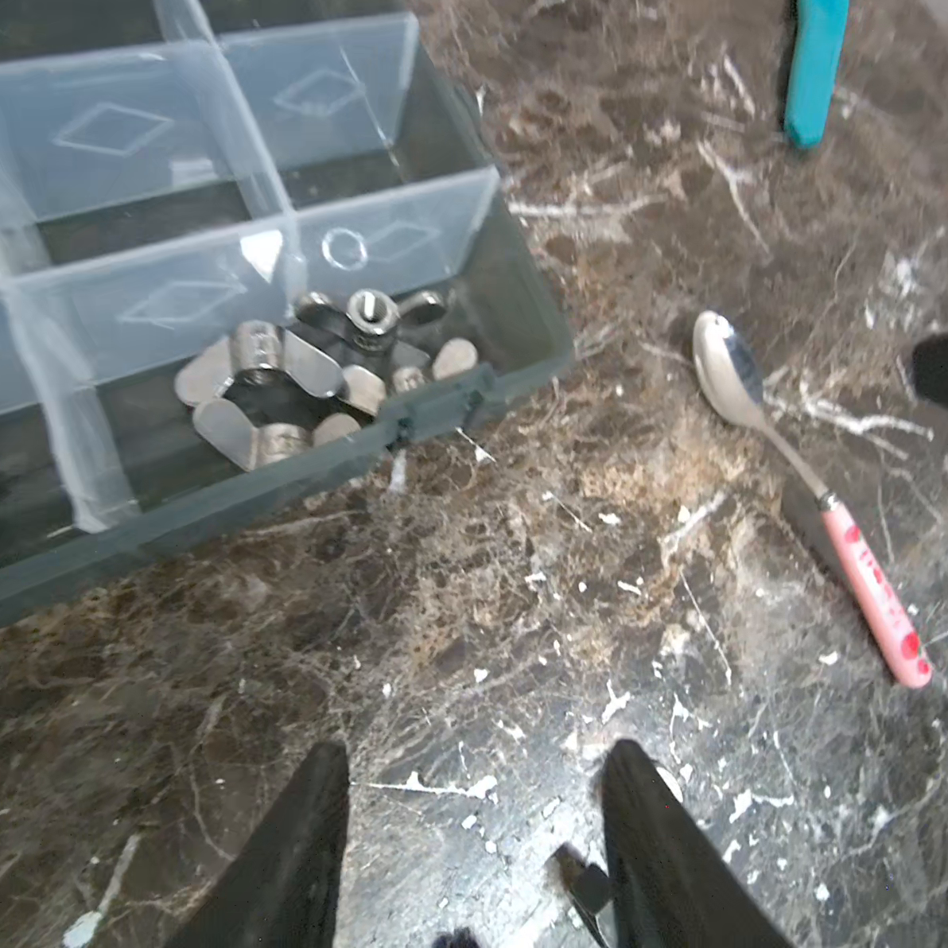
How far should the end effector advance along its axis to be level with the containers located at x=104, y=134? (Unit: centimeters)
about 14.3 cm
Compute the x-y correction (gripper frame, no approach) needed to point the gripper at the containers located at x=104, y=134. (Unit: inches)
left: 4.7 in and up: 4.0 in
